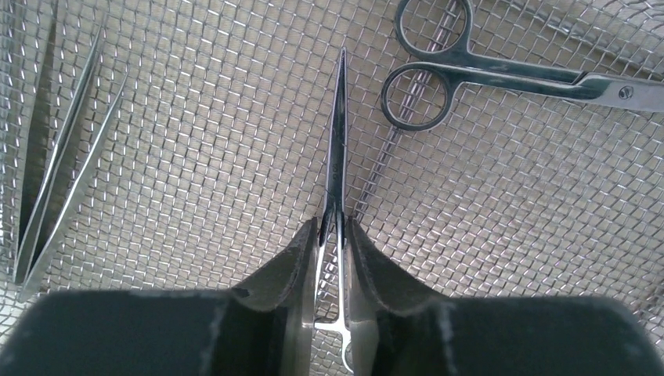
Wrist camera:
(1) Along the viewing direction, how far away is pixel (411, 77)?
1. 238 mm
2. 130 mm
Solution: 2.
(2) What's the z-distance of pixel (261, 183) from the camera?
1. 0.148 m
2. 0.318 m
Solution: 1.
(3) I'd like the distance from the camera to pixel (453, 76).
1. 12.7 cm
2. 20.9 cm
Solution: 1.
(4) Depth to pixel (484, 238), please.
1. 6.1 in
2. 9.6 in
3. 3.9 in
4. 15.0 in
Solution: 1.
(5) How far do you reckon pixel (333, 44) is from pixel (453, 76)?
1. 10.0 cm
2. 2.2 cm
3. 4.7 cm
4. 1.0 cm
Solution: 3.
